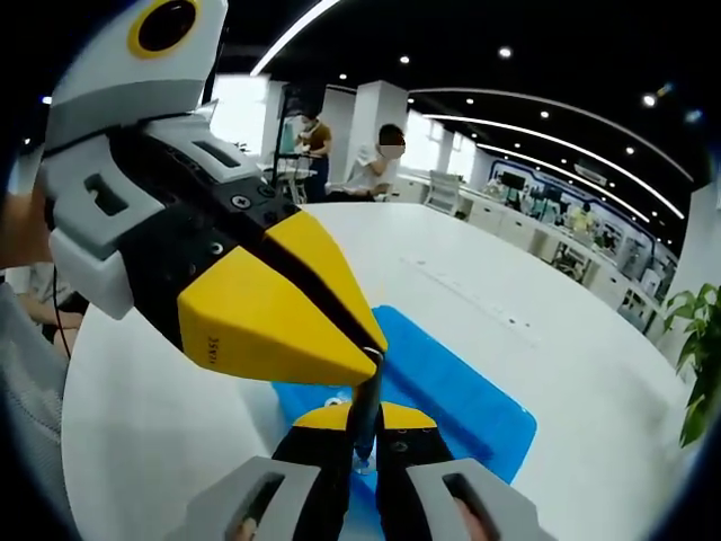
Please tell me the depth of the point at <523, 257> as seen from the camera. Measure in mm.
Looks like 638 mm.

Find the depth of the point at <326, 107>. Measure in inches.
129.4 in, roughly.

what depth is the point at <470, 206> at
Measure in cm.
252.6 cm, roughly.

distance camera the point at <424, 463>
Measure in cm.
About 5.5 cm from the camera.

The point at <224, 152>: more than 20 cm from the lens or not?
No.

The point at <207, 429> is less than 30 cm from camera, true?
Yes.

